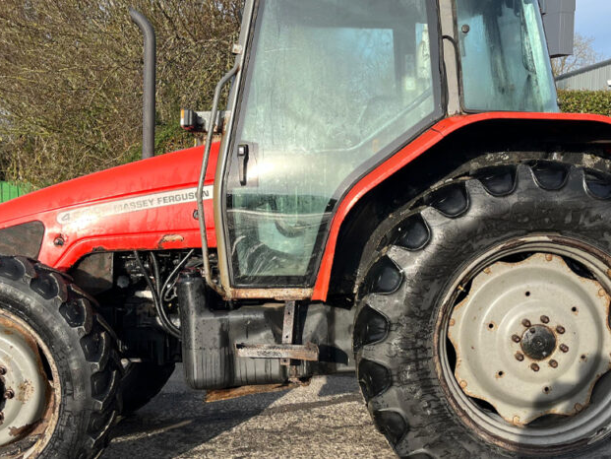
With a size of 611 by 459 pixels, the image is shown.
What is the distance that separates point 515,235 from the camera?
2.39 metres

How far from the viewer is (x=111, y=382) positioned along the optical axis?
8.58 feet

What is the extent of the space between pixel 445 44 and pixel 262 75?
2.53 feet

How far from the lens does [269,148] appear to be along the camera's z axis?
2.62 meters

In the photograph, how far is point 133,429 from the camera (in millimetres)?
3438

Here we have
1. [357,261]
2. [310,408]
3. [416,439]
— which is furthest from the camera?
[310,408]

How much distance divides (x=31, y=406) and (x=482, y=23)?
2550mm

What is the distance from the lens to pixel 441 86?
262cm

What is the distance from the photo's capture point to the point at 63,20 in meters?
9.38

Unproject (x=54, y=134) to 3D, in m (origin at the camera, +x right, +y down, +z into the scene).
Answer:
(-4.13, -1.56, 10.33)

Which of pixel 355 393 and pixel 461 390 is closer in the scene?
pixel 461 390

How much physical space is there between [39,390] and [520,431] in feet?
6.49

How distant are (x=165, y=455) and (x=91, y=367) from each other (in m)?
0.74

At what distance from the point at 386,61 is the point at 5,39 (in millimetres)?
9142

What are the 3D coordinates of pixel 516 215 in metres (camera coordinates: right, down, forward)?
(0.78, -0.05, 2.35)

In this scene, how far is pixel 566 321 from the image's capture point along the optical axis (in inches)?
100

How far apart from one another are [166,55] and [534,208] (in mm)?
7573

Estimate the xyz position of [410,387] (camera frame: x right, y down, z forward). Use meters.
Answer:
(0.39, 0.58, 2.34)

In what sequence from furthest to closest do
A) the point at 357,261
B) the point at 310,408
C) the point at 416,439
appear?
the point at 310,408
the point at 357,261
the point at 416,439

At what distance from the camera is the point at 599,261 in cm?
245

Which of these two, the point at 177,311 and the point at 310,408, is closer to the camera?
the point at 177,311

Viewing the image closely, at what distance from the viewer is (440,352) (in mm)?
2431

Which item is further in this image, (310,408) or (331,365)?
(310,408)
